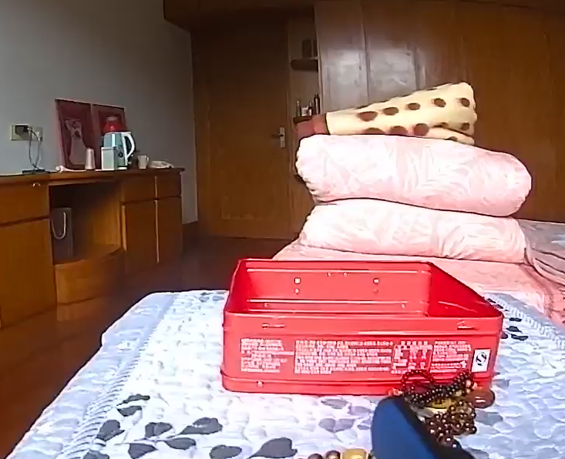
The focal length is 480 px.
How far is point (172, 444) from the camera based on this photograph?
28.1cm

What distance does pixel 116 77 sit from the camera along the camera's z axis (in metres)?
3.172

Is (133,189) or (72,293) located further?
(133,189)

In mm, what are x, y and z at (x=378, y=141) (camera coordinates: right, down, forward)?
(264, -236, 1244)

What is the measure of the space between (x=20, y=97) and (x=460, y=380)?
102.17 inches

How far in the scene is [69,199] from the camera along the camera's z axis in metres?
2.352

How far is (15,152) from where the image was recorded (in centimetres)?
221.4

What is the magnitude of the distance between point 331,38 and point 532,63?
1655 millimetres

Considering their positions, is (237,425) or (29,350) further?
(29,350)

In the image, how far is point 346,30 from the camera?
356.8 centimetres

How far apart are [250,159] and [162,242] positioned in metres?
1.611

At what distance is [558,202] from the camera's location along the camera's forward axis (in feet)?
10.953

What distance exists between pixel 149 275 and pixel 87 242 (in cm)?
47.3

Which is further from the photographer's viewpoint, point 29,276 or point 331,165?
point 29,276

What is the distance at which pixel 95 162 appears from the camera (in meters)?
2.472

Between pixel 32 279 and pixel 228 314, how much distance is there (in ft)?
5.697

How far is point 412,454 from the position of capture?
9.1 cm

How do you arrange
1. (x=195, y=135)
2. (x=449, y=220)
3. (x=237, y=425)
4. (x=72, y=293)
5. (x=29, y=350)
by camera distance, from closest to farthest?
(x=237, y=425), (x=449, y=220), (x=29, y=350), (x=72, y=293), (x=195, y=135)

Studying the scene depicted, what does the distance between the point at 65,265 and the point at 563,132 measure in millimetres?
3634

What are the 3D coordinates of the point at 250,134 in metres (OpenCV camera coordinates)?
(-0.272, -0.875, 4.308)

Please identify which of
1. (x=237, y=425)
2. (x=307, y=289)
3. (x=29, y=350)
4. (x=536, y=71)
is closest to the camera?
(x=237, y=425)

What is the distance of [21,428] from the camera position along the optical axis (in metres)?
1.090

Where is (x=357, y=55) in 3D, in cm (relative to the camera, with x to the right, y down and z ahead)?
(63.9, -137.2, 358.0)
